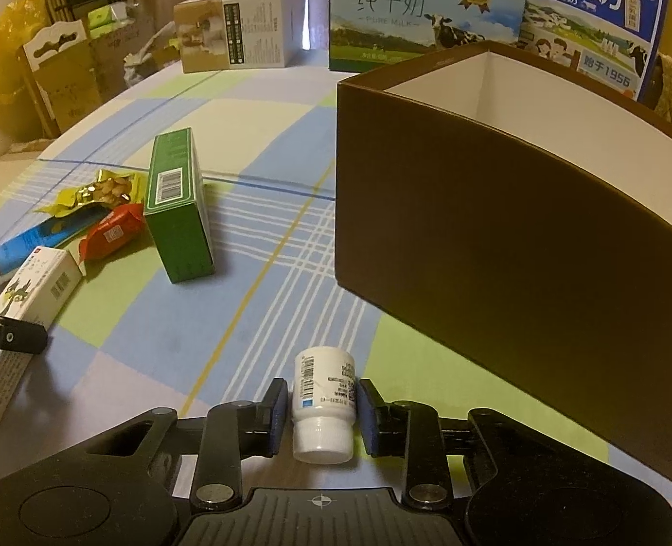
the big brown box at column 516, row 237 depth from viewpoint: 4.8 inches
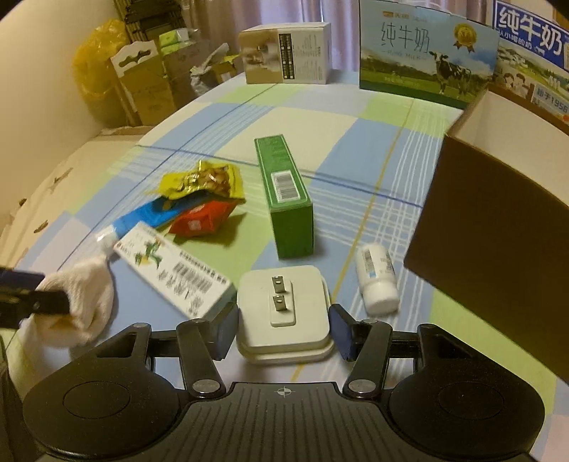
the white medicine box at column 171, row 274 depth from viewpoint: 7.2 inches
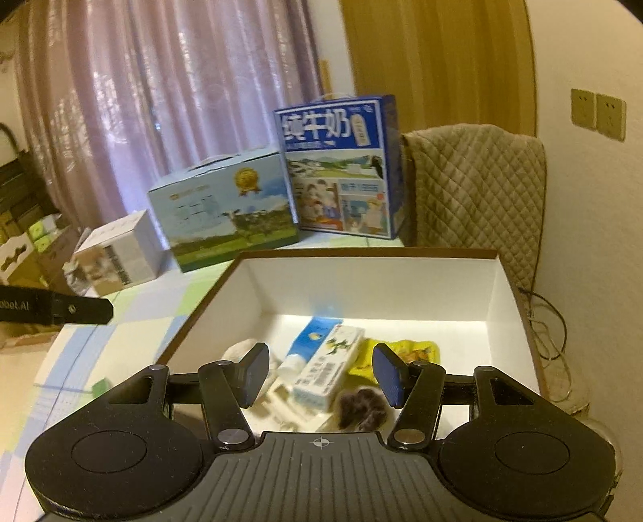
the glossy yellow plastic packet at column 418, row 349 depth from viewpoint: 13.6 inches
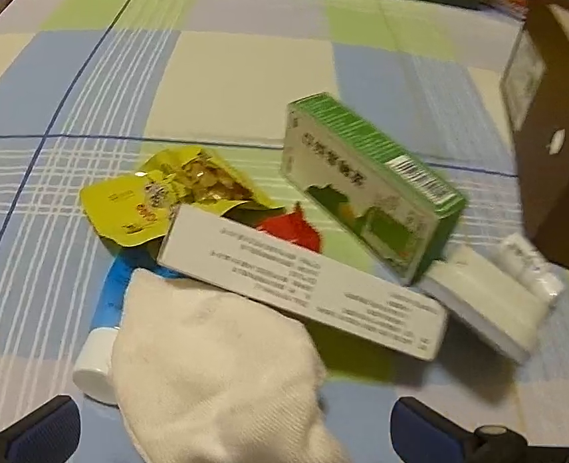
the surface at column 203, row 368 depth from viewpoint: 6.8 inches
